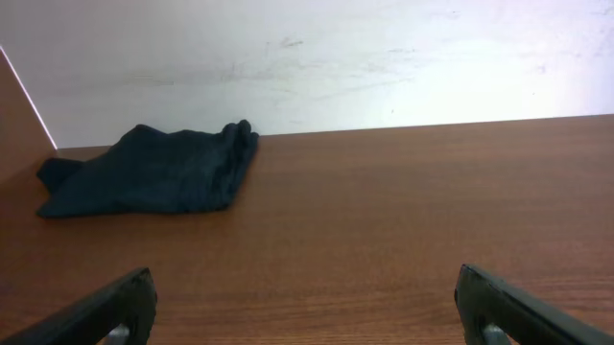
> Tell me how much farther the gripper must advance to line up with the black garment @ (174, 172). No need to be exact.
14 in
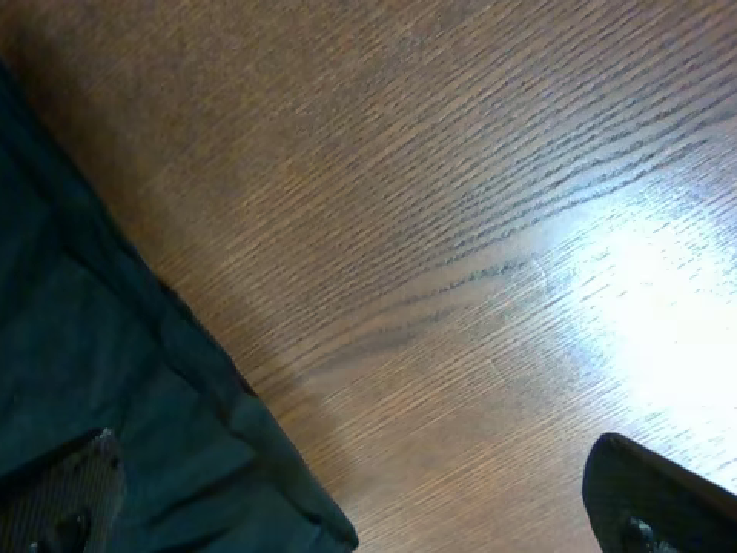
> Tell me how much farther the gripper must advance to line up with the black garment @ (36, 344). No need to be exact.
3 in
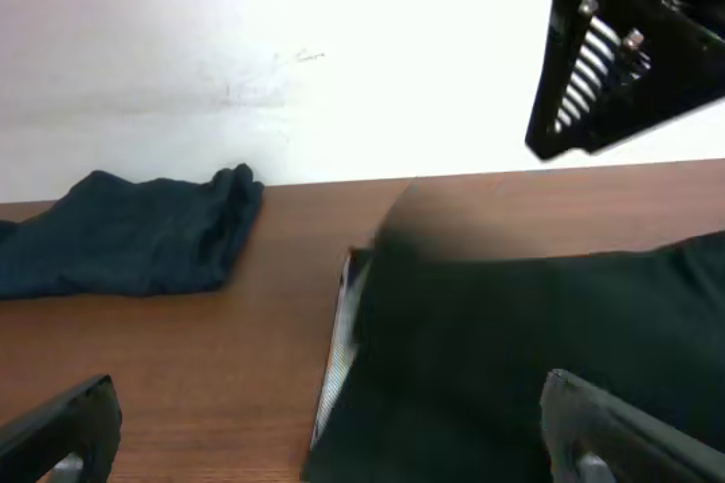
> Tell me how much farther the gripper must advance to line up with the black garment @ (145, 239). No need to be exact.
14 in
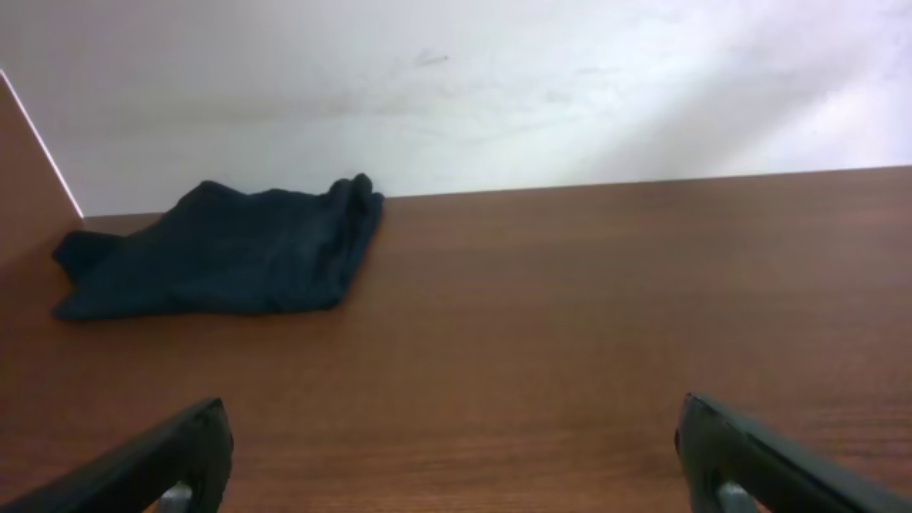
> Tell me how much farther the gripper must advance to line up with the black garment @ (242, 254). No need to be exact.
14 in
